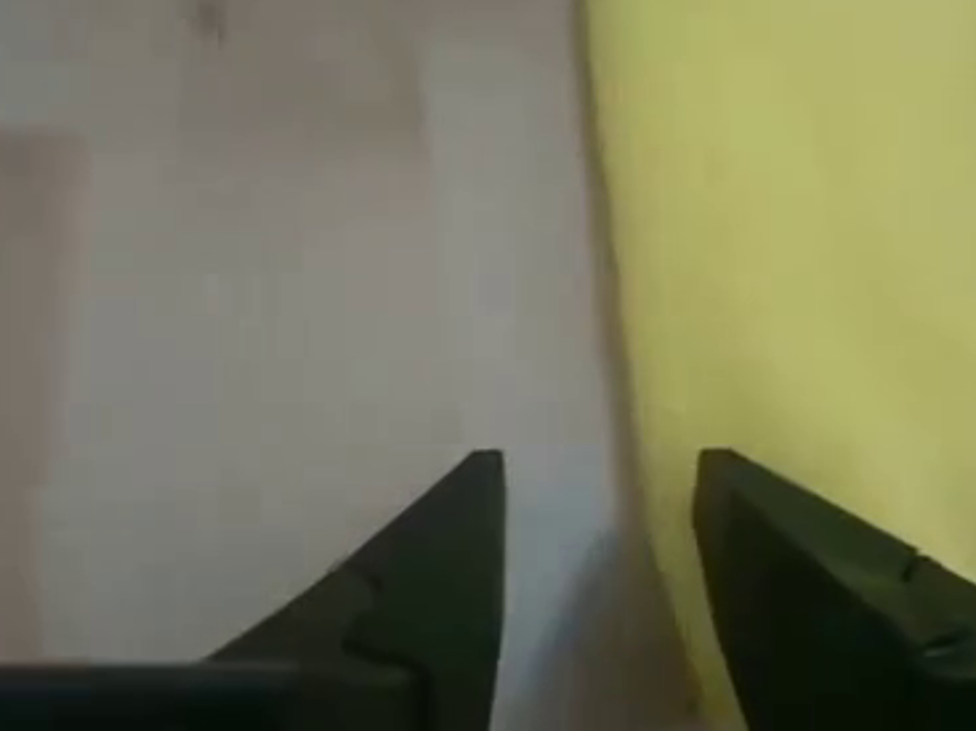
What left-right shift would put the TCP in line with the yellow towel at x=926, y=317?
2.3 in right.
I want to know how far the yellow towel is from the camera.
About 5.6 in.
